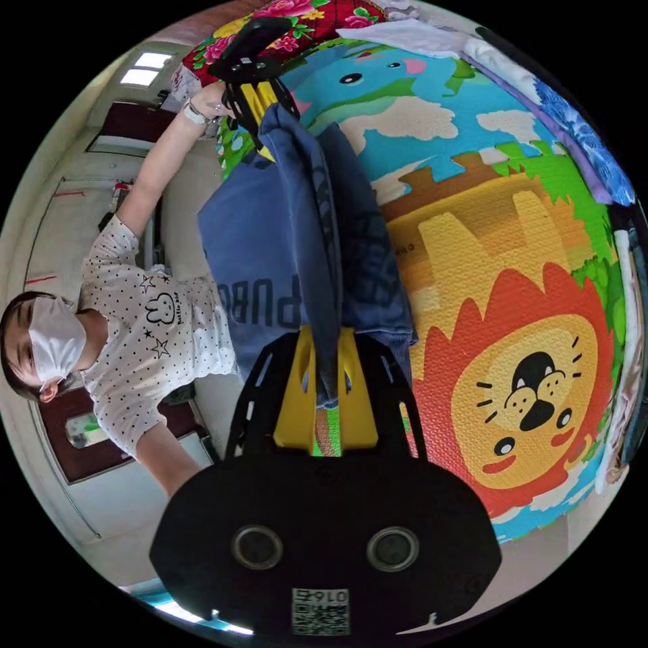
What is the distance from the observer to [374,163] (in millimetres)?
212

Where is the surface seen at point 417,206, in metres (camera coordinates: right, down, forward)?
(0.118, -0.158, 0.198)

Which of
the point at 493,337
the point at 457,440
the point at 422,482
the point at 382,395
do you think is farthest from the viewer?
the point at 457,440

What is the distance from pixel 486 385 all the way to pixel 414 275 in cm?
16.9

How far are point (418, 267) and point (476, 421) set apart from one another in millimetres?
220

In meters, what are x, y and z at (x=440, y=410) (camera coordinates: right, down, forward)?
(0.154, 0.109, 0.215)

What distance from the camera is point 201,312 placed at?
0.55m

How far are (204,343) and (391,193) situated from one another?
0.66 metres

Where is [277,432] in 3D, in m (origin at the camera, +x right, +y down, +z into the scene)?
(-0.018, 0.037, 0.061)

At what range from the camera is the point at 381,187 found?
0.22 meters

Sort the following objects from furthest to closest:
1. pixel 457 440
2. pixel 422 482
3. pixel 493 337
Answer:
pixel 457 440
pixel 493 337
pixel 422 482

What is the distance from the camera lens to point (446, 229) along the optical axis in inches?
7.33

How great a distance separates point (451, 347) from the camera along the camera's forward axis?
8.02 inches

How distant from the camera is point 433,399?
8.65 inches

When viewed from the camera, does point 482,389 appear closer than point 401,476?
No

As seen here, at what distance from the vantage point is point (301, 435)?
0.06m

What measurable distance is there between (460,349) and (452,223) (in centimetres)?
15.5

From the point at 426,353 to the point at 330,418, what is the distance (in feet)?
0.63

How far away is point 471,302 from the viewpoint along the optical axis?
18.5 centimetres

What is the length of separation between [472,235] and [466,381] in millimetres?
180

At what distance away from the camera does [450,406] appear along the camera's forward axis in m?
0.21

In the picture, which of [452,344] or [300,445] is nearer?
[300,445]
